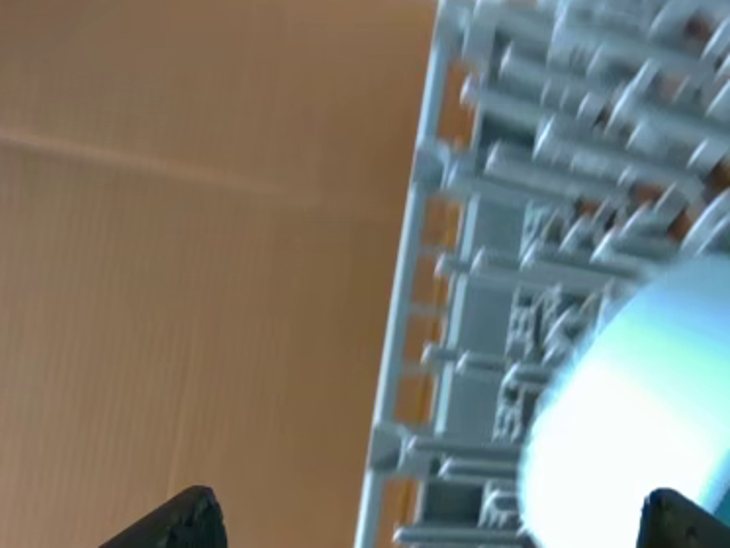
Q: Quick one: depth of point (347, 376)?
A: Close to 607 mm.
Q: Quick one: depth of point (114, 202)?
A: Roughly 557 mm from the viewpoint.
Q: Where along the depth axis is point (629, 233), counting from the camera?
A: It's 320 mm away.
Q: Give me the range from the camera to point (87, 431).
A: Around 552 mm.
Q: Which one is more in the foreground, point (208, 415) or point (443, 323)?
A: Point (443, 323) is closer.
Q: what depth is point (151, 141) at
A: Roughly 565 mm from the viewpoint.
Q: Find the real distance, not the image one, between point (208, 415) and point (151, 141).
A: About 243 mm apart.
